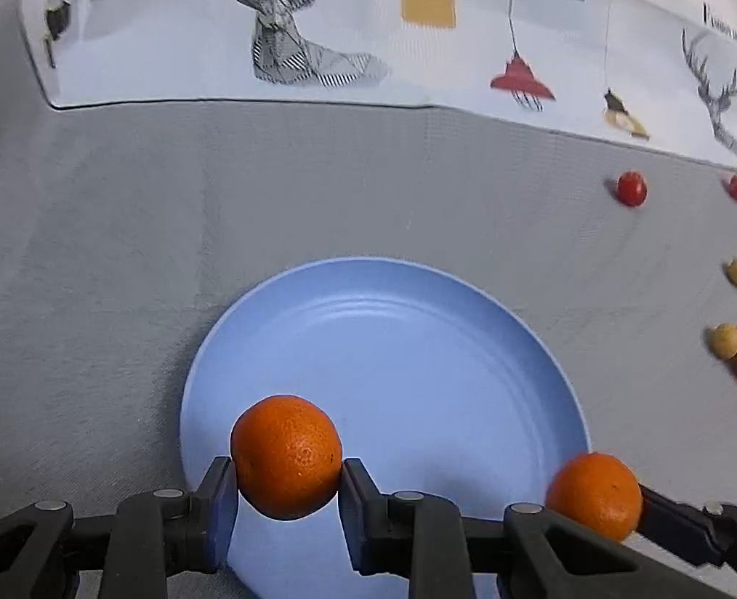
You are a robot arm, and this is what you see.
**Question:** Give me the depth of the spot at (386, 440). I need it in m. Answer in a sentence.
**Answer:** The spot at (386, 440) appears at a camera distance of 0.246m.

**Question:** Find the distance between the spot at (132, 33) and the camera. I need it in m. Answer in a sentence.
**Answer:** The spot at (132, 33) has a depth from the camera of 0.401m.

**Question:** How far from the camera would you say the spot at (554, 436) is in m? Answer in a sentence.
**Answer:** By my estimate, the spot at (554, 436) is 0.261m from the camera.

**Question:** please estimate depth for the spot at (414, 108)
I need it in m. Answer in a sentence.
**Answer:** From where the picture was taken, the spot at (414, 108) is about 0.445m away.

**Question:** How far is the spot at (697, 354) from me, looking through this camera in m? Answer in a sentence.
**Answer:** From the viewpoint of this photo, the spot at (697, 354) is 0.351m away.

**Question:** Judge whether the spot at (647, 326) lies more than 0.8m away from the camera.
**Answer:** No

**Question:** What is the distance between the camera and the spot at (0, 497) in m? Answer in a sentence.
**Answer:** The range from the camera to the spot at (0, 497) is 0.182m.

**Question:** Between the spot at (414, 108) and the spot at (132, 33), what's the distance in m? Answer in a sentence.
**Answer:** The spot at (414, 108) and the spot at (132, 33) sit about 0.255m from each other.

